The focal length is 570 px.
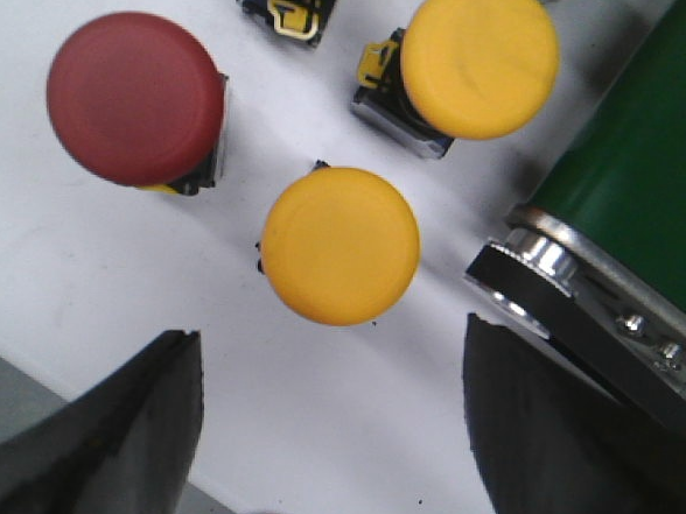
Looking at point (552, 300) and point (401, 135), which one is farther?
point (401, 135)

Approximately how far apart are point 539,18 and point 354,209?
6.3cm

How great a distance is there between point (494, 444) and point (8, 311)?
17.0 cm

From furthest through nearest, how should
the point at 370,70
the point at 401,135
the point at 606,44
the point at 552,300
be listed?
the point at 606,44 > the point at 401,135 > the point at 370,70 > the point at 552,300

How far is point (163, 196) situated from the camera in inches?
7.94

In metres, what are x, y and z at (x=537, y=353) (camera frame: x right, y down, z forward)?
(0.035, 0.017, 0.105)

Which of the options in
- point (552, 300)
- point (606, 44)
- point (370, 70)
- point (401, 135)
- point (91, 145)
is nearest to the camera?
point (91, 145)

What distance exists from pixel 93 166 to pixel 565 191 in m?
0.116

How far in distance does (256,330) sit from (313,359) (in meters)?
0.024

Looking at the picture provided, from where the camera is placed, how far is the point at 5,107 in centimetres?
19.1

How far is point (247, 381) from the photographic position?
21.3 centimetres

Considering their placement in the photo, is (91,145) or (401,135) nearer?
(91,145)

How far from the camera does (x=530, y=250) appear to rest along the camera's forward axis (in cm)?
14.9

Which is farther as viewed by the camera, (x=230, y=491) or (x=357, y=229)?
(x=230, y=491)

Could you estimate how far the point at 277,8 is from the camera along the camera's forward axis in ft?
0.541

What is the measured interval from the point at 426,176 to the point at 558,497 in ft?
0.469

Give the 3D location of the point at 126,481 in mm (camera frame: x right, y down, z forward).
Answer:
(-30, 31, 80)

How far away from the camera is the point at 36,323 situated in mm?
201

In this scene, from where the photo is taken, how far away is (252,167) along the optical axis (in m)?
0.204

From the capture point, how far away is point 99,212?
0.200m

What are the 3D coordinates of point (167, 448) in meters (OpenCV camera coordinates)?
(-0.030, 0.032, 0.099)

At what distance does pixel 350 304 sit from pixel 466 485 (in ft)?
0.423

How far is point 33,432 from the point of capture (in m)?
0.076
